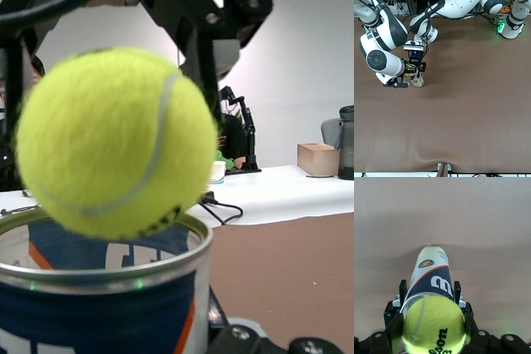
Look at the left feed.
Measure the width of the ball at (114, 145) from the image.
5.3 centimeters.
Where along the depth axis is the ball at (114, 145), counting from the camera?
8.6 centimeters.
